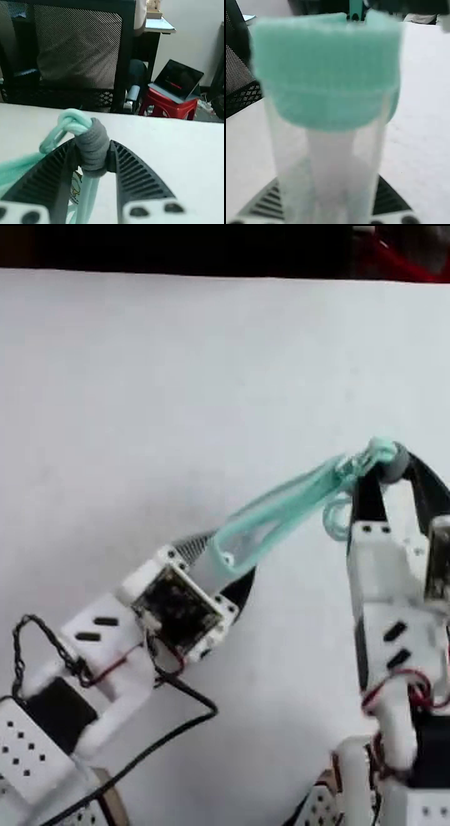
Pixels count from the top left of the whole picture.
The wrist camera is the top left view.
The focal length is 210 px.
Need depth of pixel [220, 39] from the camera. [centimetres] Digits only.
202.1
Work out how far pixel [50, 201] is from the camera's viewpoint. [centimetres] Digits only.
8.3
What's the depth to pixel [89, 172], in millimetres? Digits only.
130
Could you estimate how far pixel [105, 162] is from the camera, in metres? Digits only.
0.132
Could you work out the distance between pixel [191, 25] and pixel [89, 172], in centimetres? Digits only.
213.2
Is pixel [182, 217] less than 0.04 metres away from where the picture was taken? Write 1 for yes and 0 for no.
0
